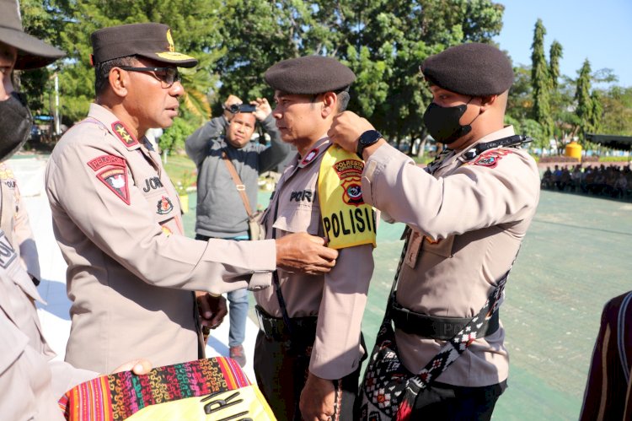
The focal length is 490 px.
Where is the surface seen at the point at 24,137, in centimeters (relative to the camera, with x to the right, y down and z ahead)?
(-80, -20, 133)

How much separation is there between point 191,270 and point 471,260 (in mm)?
986

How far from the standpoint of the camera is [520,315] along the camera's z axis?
16.7ft

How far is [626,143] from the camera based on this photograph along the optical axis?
20.1 meters

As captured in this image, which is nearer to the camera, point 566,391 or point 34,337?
point 34,337

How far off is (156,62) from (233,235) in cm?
240

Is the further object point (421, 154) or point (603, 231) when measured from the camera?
point (421, 154)

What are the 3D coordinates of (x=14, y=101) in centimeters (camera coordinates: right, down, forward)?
(-80, -29, 129)

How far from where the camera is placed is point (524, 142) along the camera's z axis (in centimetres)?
179

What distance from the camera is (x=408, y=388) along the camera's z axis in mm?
1757

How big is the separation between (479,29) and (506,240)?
3120 centimetres

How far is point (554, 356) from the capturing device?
4105mm

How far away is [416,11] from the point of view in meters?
28.4

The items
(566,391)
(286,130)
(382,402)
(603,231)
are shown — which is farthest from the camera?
(603,231)

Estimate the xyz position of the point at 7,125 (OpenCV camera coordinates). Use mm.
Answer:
(-795, -219, 1250)

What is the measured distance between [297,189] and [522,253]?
269 inches

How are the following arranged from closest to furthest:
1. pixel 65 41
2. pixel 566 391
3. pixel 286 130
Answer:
pixel 286 130
pixel 566 391
pixel 65 41

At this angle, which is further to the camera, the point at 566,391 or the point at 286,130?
the point at 566,391

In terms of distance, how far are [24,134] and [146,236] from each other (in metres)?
0.51

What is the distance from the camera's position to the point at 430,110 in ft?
6.35

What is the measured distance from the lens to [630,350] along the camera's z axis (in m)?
0.92

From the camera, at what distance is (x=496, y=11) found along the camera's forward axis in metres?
28.9

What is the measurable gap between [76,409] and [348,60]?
95.7 ft
